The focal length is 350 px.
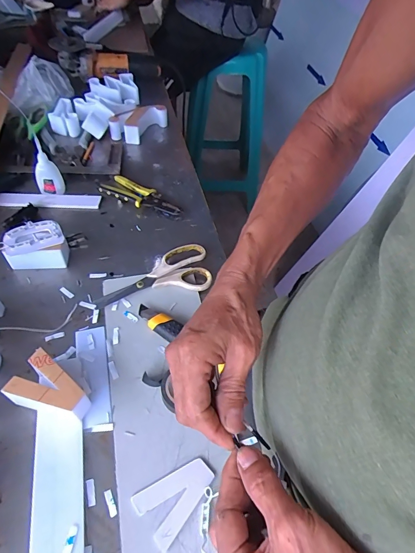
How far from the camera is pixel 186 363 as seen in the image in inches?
10.59

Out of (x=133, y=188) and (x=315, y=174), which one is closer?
(x=315, y=174)

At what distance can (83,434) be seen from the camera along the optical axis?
0.406m

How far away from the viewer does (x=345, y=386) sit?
23.1 centimetres

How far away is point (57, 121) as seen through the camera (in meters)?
0.765

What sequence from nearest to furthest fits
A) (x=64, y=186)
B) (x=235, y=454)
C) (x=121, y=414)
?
(x=235, y=454) < (x=121, y=414) < (x=64, y=186)

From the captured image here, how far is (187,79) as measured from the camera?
4.313 ft

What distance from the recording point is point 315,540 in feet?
0.689

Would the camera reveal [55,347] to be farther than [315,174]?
Yes

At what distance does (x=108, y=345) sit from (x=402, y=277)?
0.366 metres

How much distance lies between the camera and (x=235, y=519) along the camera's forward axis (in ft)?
0.795

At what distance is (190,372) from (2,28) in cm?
127.1

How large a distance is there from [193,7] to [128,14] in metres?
0.238

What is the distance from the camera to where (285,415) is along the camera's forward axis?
270 millimetres

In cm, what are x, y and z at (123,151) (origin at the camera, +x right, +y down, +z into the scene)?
(-17.7, -26.5, 74.8)

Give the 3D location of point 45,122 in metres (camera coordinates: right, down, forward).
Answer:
(-0.352, -0.333, 0.765)

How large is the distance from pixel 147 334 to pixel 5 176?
17.34 inches

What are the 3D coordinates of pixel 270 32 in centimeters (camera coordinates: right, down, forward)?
(40.3, -155.9, 225.7)

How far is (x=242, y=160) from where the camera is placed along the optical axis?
80.03 inches

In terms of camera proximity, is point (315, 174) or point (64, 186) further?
point (64, 186)

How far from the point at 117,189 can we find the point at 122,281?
20.6 centimetres

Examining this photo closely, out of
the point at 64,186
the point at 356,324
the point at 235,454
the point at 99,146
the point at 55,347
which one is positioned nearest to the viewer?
the point at 356,324

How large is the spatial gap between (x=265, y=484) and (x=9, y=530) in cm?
28.3
